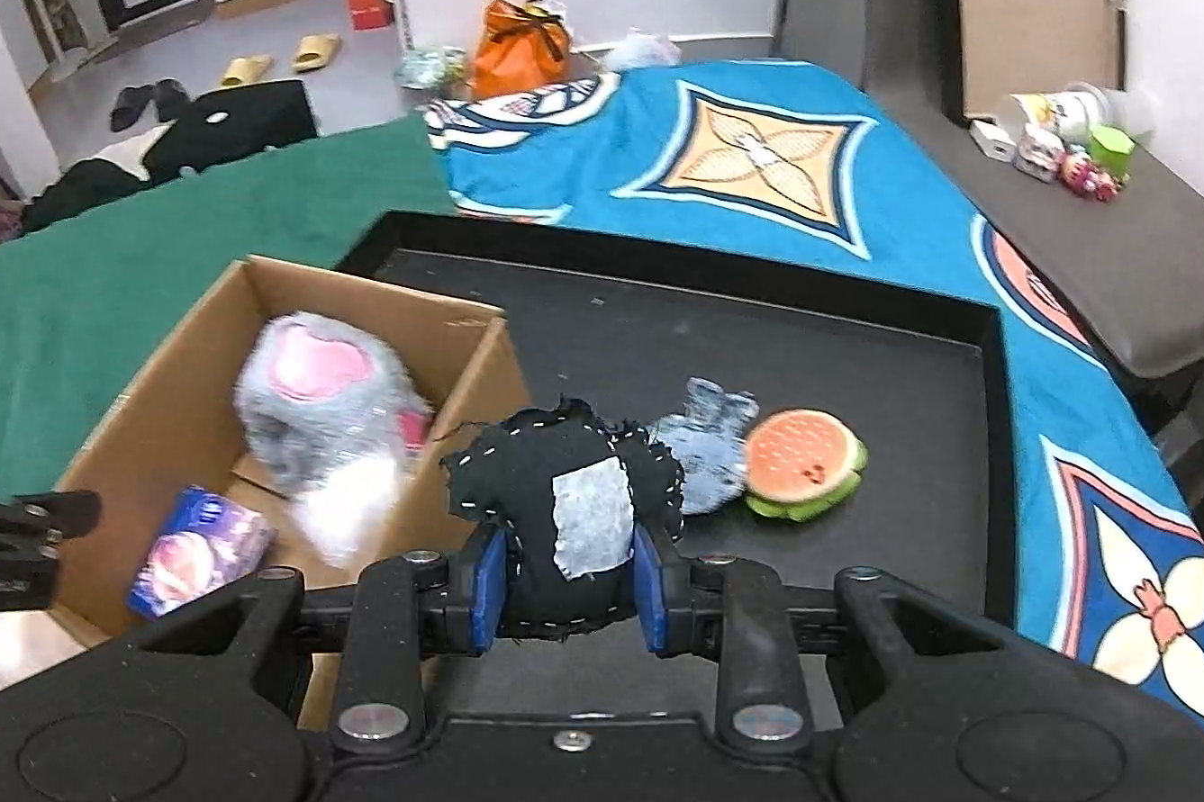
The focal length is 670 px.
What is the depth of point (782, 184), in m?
0.479
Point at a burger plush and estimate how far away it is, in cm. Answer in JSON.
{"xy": [804, 463], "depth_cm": 29.0}
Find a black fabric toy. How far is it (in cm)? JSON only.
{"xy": [565, 492], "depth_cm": 12.8}
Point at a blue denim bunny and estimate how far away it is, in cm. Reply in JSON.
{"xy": [704, 448], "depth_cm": 30.7}
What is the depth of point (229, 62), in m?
1.820
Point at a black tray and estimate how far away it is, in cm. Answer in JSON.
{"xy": [824, 348], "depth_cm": 37.1}
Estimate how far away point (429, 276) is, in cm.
44.3
